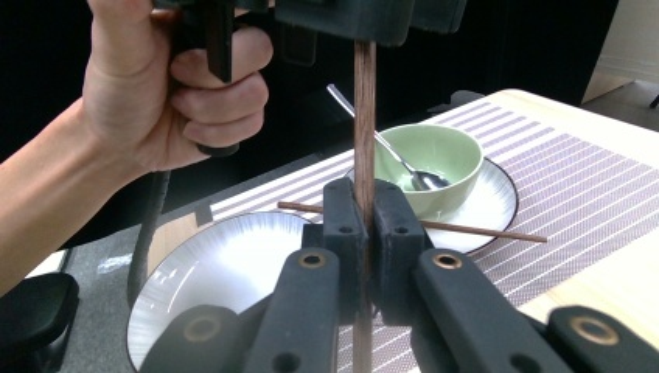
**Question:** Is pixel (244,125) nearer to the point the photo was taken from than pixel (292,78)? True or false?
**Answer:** True

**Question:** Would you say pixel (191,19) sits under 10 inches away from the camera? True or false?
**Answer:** True

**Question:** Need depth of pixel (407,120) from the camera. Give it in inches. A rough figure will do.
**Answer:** 64 inches

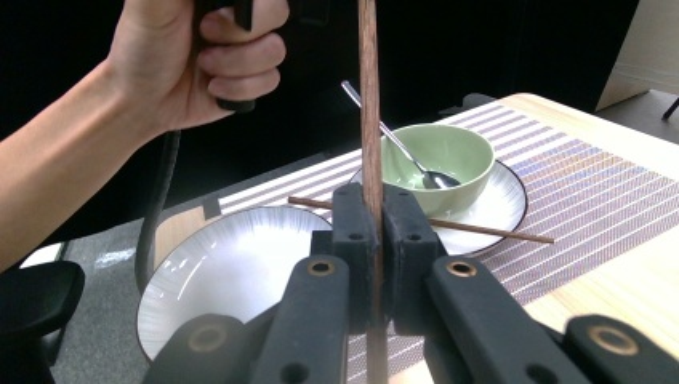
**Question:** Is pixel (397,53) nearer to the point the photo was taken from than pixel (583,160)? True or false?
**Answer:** False

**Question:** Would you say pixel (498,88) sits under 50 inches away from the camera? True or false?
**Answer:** False

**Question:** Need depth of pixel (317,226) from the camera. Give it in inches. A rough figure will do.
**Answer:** 13 inches

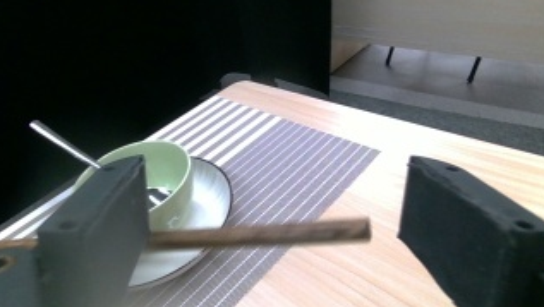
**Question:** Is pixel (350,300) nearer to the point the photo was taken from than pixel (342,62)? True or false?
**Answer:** True

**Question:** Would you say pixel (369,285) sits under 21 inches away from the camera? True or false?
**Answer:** True

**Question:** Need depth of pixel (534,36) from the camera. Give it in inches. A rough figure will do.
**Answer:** 51 inches

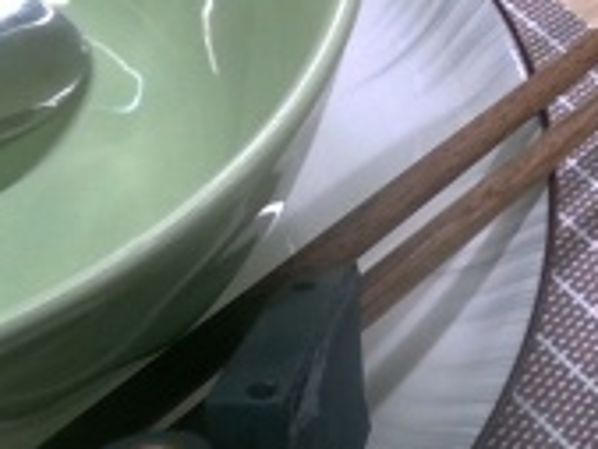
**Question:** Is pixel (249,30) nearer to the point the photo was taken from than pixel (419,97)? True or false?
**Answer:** True

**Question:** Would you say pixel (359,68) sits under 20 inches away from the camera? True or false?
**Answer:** True

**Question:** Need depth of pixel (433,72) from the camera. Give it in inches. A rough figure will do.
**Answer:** 6 inches

